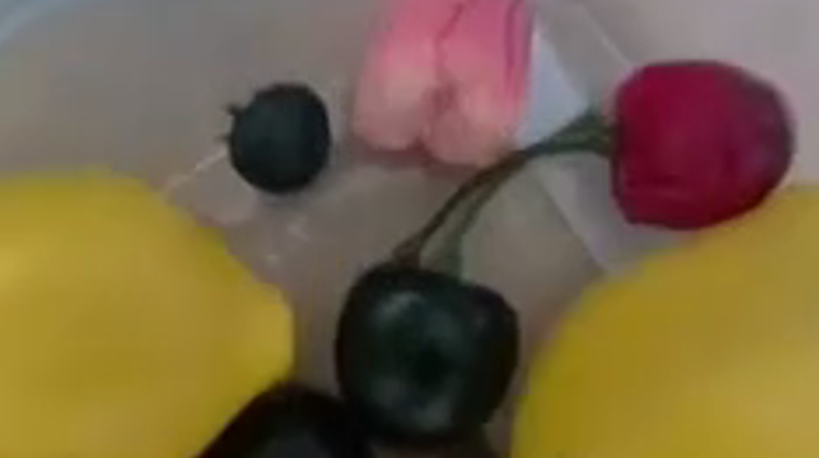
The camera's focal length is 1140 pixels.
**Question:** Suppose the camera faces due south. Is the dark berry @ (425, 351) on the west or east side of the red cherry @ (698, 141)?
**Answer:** east

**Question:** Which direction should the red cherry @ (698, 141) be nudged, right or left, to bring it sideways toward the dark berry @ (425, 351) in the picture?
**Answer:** left

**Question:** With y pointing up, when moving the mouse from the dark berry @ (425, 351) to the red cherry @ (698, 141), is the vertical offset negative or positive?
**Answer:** positive

